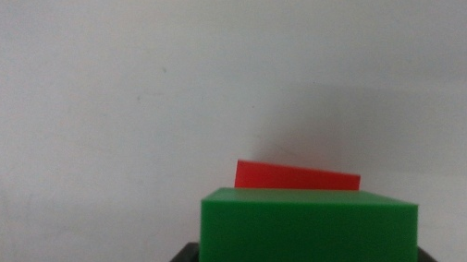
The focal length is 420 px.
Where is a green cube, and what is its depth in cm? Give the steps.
Pixel: (309, 250)
Opposite edges: (200, 259), (416, 259)
Size in pixels = 416 − 200 = 216 px
Real size ≈ 5.4 cm
Distance = focal length × real size / size in pixels = 420 × 5.4 / 216 = 10.5 cm
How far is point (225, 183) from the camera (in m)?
0.214
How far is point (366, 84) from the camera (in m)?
0.219
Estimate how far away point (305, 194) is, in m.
0.151
